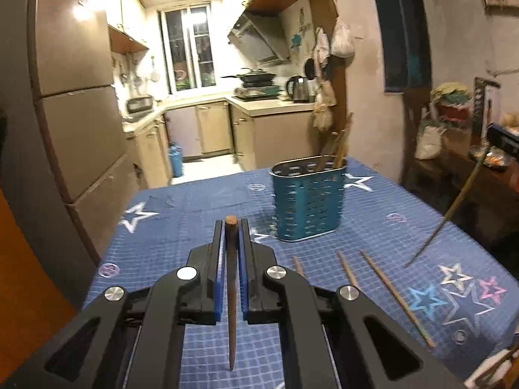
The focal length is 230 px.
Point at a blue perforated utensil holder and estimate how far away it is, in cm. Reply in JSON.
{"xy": [308, 200], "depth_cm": 40.5}
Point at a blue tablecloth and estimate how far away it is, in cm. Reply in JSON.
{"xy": [192, 225], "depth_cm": 52.8}
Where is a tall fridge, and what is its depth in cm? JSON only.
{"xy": [74, 92], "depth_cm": 64.9}
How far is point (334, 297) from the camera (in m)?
0.07
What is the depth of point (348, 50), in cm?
112.2
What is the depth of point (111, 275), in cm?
38.5
